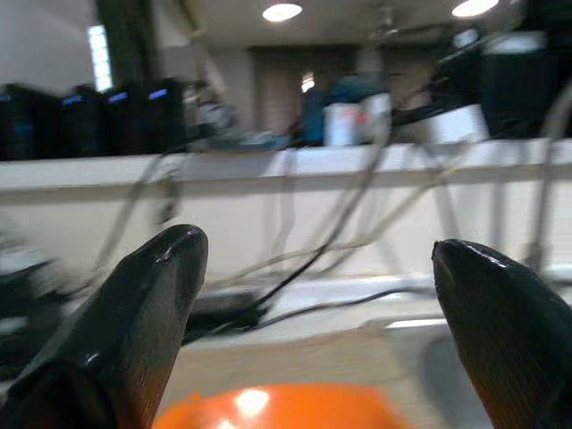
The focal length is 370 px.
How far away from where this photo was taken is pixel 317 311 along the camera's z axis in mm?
531

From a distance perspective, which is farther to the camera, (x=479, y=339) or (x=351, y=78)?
(x=351, y=78)

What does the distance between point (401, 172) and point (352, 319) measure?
222 mm

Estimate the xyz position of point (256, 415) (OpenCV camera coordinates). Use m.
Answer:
(-0.024, 0.144, 0.266)

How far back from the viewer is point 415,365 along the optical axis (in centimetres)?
39.8

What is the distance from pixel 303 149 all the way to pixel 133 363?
463mm

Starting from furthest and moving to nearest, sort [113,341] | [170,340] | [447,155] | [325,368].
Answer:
[447,155] > [325,368] > [170,340] > [113,341]

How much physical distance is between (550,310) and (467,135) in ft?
1.550

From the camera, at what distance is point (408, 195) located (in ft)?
1.766

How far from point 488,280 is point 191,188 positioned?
18.85 inches

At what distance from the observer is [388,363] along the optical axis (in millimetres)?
398

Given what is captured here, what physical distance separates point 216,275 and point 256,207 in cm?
11.8

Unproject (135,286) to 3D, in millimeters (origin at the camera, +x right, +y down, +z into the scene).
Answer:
(-28, 13, 66)

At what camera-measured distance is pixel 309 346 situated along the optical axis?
439 mm

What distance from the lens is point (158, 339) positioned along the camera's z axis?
0.071 metres

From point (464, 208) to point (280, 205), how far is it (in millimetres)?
278

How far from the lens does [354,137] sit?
55.0 centimetres

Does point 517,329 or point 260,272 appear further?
point 260,272

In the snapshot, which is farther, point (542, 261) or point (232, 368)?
point (542, 261)

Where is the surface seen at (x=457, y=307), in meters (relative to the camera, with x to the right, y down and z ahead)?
(0.041, 0.022, 0.089)

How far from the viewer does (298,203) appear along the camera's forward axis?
1.735ft

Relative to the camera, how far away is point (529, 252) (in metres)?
0.519

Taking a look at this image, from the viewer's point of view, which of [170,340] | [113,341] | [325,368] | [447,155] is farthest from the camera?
[447,155]
